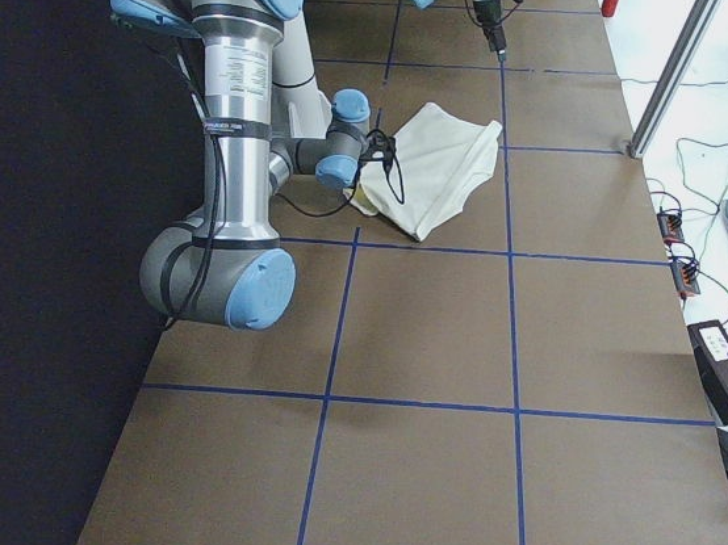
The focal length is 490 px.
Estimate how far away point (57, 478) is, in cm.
87.3
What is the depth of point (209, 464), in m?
0.942
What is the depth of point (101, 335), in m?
0.963
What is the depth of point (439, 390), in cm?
102.8
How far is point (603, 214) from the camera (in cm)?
131.1
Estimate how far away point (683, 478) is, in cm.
92.8
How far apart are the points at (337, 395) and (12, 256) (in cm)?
60.1
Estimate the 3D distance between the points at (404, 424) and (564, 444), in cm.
32.2
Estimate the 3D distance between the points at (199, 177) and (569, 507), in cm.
119.2
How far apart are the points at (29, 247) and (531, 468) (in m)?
0.949
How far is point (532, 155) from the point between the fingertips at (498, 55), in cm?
31.6
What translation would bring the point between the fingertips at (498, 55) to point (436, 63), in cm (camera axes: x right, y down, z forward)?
-17.5, -8.2, 25.8
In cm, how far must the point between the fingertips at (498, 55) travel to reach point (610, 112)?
41.6
